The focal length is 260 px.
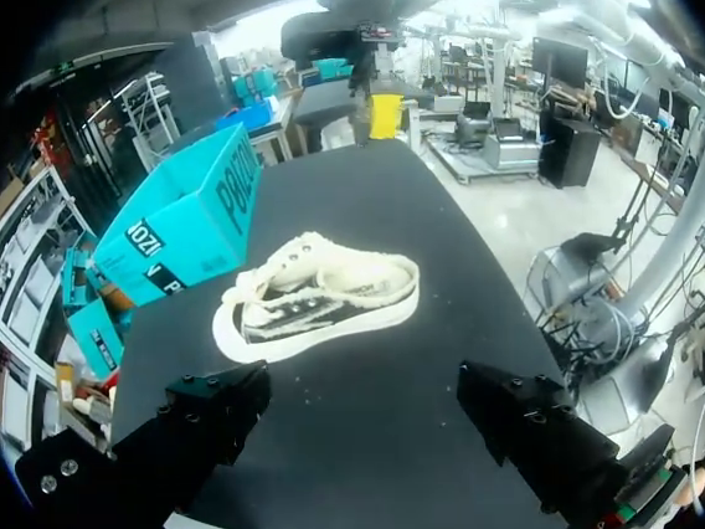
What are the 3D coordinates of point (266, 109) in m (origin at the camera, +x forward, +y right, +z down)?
(1.189, -0.472, -0.837)

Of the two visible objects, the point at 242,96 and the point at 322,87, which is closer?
the point at 242,96

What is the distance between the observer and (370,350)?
0.285m

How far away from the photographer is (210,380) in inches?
2.85

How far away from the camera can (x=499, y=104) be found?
1.514 meters

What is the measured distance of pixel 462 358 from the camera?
0.257 metres

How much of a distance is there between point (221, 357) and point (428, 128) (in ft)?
9.242

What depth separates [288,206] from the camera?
0.515 metres

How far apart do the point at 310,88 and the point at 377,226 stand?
195.8 cm

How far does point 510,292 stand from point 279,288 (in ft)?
0.949

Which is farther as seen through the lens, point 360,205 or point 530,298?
point 530,298

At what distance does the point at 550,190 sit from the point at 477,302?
1.976 m

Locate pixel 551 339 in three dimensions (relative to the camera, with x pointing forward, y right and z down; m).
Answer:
(0.770, 0.769, 0.285)

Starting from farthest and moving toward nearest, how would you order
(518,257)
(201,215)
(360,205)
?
(518,257), (360,205), (201,215)

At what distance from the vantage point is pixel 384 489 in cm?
17.9

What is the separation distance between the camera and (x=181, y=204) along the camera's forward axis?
0.305 meters

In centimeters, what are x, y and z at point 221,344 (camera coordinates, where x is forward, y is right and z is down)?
(27.6, -15.7, 9.4)

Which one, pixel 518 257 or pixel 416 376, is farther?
pixel 518 257

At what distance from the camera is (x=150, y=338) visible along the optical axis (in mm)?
349

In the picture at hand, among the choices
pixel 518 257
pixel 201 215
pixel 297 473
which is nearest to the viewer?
pixel 297 473

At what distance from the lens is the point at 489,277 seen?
319mm

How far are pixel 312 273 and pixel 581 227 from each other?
74.29 inches

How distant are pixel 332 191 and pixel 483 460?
0.511 meters
